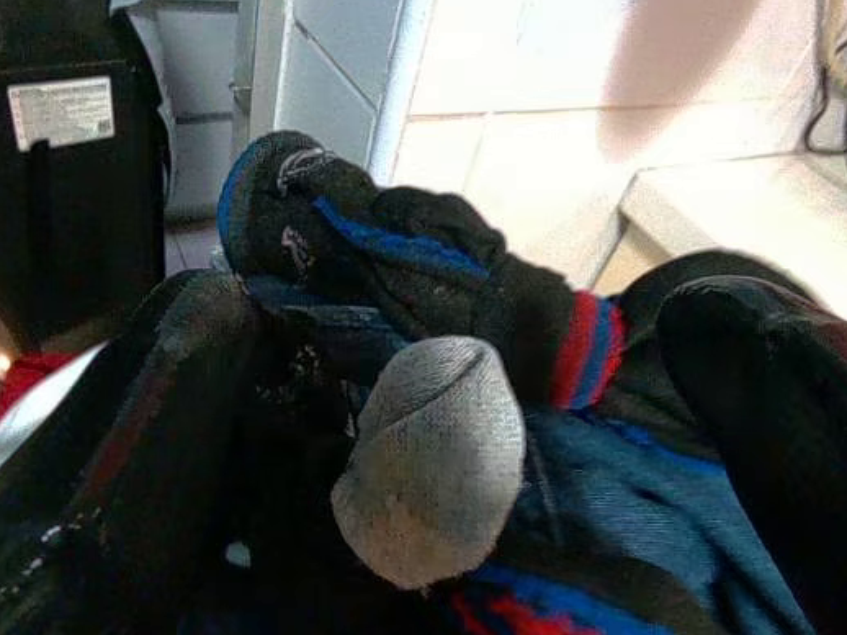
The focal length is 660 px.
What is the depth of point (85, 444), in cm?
6.1
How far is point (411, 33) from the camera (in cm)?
32.2
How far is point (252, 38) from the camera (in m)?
0.458
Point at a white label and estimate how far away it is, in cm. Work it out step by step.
Position in the image: (61, 113)
Edge pixels: (58, 81), (65, 146)
Span in pixels = √((65 − 58)² + (146 − 81)²) = 65 px
Real span ≈ 4.9 cm
Distance = focal length × real span / span in pixels = 660 × 4.9 / 65 = 49.8 cm
